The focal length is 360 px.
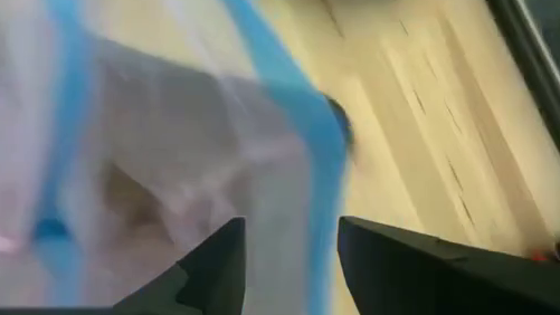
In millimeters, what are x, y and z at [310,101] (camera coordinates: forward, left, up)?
(426, -34, 65)

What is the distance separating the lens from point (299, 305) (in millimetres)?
383

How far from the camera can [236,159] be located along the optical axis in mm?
399

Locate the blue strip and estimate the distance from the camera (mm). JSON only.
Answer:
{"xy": [323, 189], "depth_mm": 410}

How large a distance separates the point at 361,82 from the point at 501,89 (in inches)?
6.63

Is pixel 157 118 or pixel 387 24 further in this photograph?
pixel 387 24

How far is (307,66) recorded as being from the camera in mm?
433

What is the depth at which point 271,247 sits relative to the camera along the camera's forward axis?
386mm

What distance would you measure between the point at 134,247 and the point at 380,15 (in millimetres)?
392

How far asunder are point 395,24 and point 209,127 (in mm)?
258

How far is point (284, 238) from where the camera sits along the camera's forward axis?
39.1cm

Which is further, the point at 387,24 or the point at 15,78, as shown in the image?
the point at 387,24

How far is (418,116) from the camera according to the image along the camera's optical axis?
43.5 cm

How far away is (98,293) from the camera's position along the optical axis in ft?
1.161

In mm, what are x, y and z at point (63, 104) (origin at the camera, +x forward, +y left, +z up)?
(384, 240, 59)

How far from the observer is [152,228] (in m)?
0.373
